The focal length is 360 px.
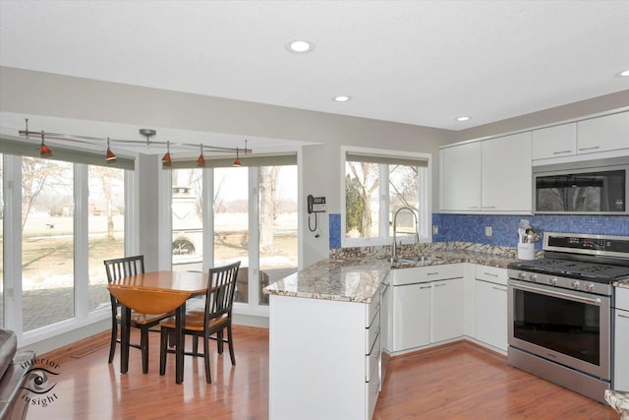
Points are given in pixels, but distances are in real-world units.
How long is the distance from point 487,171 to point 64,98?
12.3 feet

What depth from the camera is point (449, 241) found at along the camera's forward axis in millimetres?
4395

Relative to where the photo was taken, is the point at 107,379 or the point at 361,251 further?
the point at 361,251

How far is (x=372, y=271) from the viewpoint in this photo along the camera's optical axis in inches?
118

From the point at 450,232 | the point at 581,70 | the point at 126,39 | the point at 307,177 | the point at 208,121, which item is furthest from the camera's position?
the point at 450,232

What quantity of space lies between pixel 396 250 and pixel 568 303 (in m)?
1.62

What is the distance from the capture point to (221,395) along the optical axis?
8.81 feet

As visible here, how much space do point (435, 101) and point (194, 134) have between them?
2.16m

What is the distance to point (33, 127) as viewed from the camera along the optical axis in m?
2.89

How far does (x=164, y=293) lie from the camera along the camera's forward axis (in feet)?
9.58

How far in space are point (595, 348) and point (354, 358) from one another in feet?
5.92

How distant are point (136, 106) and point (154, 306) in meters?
1.59

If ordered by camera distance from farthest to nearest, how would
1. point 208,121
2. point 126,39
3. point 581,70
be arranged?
1. point 208,121
2. point 581,70
3. point 126,39

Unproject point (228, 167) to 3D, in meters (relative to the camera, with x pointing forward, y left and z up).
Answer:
(4.12, 0.97, 0.48)

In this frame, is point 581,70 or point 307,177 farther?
point 307,177

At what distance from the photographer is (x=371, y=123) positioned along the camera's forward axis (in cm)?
388

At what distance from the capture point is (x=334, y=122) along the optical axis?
368 centimetres

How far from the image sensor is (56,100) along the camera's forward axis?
2605 mm

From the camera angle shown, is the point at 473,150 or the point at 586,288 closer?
the point at 586,288

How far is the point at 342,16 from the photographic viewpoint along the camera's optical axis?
1.79 metres

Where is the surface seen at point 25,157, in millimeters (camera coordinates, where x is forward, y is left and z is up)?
(3264, 2589, 466)

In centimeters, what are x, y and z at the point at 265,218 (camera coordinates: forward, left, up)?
(414, 55, -10)

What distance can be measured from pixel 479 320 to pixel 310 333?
210 centimetres
